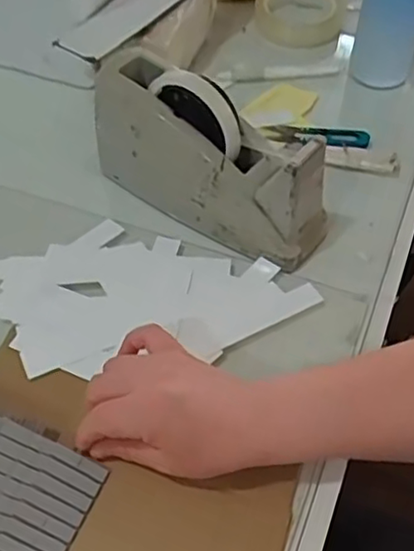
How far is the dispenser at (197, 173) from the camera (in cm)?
52.9
